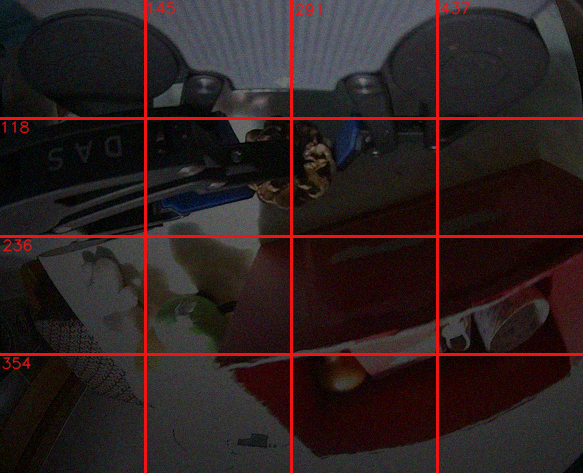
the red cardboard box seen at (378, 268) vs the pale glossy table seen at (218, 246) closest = red cardboard box
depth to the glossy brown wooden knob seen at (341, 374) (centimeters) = 24.7
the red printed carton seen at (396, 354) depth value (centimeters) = 23.5
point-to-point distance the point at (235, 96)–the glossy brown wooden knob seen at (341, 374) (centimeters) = 27.3
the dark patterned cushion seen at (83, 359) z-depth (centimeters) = 73.7
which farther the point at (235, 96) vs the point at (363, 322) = point at (235, 96)
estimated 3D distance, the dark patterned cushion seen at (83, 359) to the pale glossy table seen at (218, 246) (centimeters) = 97.3
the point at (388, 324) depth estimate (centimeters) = 11.0
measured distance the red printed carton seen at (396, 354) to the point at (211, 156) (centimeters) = 25.1
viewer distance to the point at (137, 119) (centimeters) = 6.0
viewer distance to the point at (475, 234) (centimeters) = 13.2
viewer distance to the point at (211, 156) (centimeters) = 8.3
